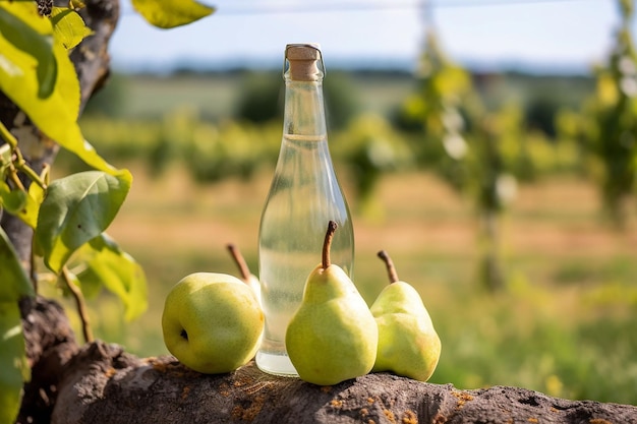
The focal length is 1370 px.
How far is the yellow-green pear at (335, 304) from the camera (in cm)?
106.4
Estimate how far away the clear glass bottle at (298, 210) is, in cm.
116.2
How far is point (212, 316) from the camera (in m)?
1.114
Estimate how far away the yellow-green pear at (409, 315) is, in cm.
111.6
